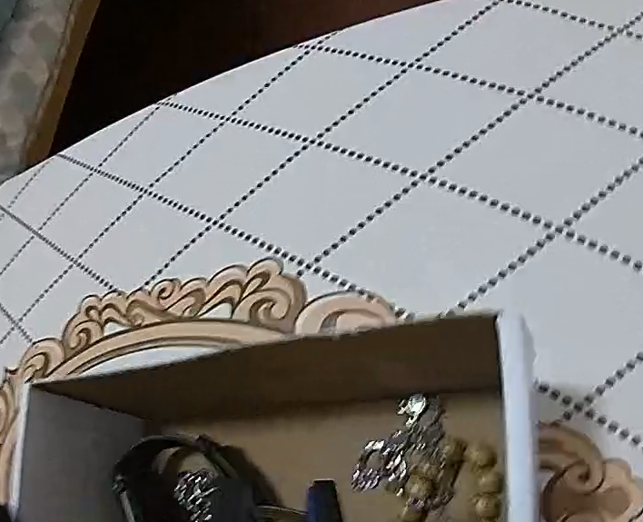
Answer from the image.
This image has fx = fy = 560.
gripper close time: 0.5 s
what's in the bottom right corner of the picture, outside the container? tan scroll design on the tablecloth
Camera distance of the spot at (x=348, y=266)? 9.0 inches from the camera.
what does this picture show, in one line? A view of an open box holding jewelry-like items on a table with a patterned white cover.
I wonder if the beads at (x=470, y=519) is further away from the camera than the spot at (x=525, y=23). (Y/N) N
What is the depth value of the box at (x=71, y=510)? Roughly 7.4 inches from the viewpoint.
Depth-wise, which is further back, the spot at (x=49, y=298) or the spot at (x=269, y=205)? The spot at (x=49, y=298).
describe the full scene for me An open box with a brown interior and white outer edges sits on a table covered in a white cloth with dark dotted diamond lines and tan scrollwork. Inside are a dark curved item, some shiny silver pieces and a cluster of gold-tan beads. Past the table edge there's a dark area and a bit of patterned fabric with a brown border.
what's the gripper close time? 0.5 s
